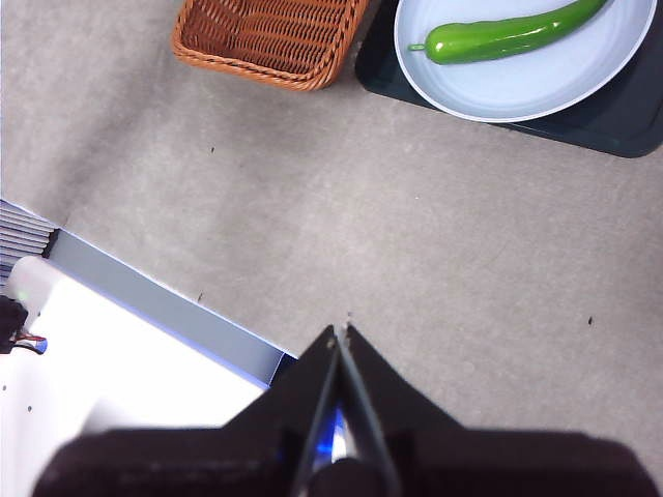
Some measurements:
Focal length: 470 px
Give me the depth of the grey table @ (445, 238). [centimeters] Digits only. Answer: 39.0
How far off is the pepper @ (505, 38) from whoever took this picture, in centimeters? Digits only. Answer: 37.3
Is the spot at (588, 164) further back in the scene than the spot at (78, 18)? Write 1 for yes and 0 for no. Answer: 0
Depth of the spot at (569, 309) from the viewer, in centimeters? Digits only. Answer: 34.8
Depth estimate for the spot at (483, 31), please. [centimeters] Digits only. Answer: 37.5
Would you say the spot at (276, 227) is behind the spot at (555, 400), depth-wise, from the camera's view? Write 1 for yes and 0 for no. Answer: 1
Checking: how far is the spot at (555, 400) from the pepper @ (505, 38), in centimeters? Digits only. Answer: 28.0
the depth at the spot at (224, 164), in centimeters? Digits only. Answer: 48.7
